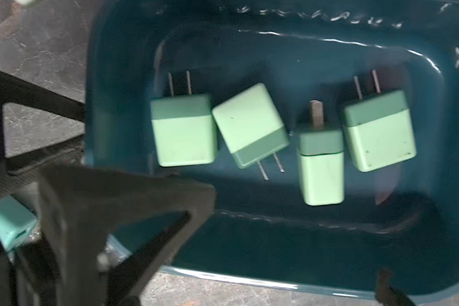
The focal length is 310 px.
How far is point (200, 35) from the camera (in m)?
0.224
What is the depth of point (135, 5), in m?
0.182
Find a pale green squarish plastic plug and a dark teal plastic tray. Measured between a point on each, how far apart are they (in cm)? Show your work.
Pale green squarish plastic plug: at (185, 131), depth ≈ 19.8 cm
Dark teal plastic tray: at (290, 31), depth ≈ 22.0 cm
Offset in the image plane ≈ 9.9 cm
Depth offset = 22.0 - 19.8 = 2.2 cm
Total distance = √(offset in the image plane² + depth offset²) = √(9.9² + 2.2²) = 10.1 cm
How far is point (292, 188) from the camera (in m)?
0.240
